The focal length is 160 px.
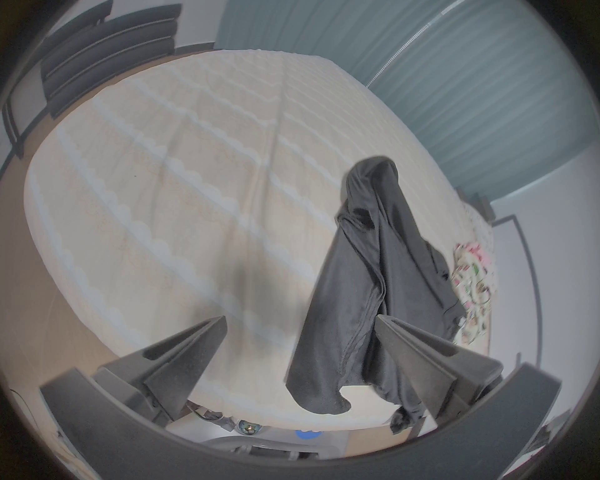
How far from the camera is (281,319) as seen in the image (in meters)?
0.15

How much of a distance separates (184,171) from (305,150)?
0.18m

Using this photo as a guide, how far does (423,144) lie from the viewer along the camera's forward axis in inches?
43.32

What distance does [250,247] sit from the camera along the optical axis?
6.12 inches

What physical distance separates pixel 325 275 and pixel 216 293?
0.370 ft

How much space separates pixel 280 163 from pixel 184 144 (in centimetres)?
12.6

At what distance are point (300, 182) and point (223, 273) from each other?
14.7 centimetres

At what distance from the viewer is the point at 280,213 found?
0.18m

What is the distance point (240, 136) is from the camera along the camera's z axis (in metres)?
0.19

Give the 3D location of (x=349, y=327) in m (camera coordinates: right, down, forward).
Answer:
(0.059, 0.102, 0.170)

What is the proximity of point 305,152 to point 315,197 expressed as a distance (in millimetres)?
85

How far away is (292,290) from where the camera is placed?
160 mm

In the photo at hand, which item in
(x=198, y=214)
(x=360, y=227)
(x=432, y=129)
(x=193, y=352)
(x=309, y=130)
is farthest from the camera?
(x=432, y=129)

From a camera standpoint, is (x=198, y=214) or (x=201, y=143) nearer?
(x=198, y=214)

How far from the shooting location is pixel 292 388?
0.12 meters

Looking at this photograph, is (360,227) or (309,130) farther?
(309,130)

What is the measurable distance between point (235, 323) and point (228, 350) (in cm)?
2.5

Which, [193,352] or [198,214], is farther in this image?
[198,214]

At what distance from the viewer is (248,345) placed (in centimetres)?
12.6

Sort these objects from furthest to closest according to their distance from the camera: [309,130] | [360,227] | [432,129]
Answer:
[432,129] → [309,130] → [360,227]

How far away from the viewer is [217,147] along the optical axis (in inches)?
6.80

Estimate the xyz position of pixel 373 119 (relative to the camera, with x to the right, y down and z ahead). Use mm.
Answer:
(271, -439, 477)

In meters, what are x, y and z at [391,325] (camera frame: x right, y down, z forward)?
(0.050, 0.047, 0.075)
